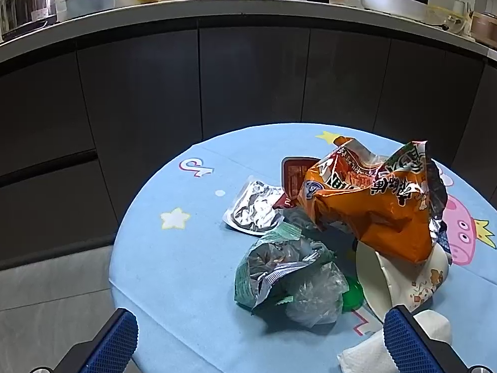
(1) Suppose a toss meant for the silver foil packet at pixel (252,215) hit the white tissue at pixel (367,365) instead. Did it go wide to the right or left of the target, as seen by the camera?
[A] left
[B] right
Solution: B
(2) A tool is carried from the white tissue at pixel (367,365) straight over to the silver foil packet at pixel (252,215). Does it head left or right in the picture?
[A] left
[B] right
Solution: A
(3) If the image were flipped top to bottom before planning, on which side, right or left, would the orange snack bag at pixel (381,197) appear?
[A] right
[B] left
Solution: A
